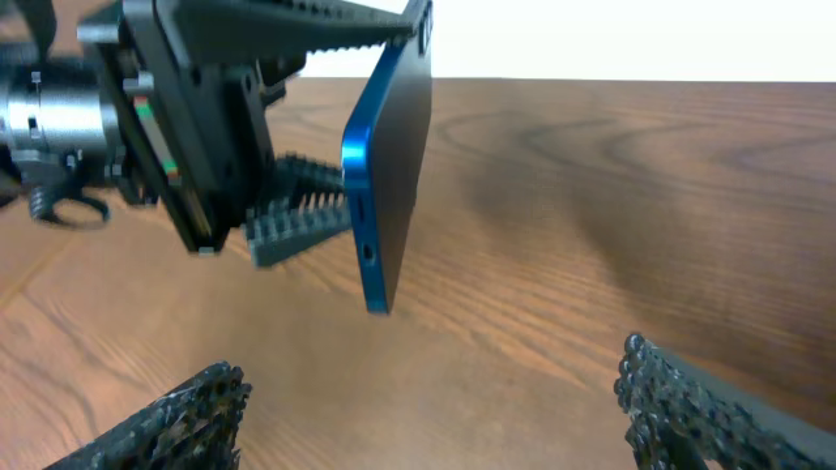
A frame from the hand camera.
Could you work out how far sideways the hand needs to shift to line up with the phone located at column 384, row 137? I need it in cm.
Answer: Maybe 0.9 centimetres to the left.
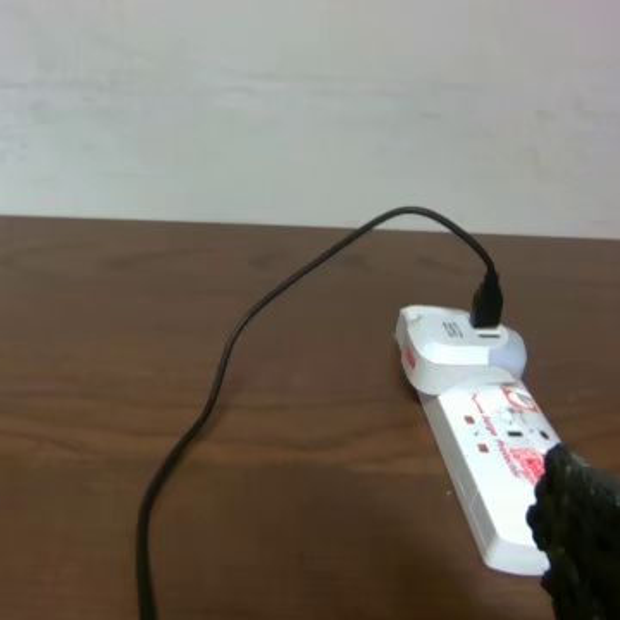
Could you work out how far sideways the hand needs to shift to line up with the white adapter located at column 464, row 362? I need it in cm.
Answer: Maybe 12.9 centimetres to the right.
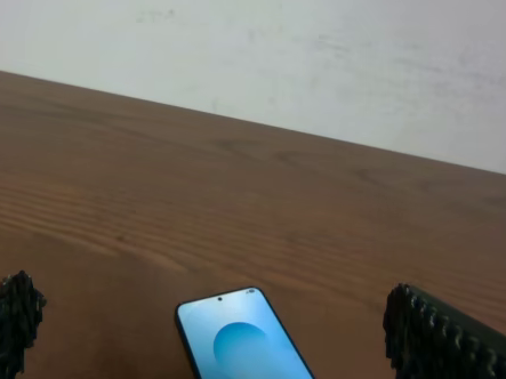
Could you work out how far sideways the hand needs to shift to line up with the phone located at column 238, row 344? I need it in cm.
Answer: Maybe 1.9 centimetres to the right.
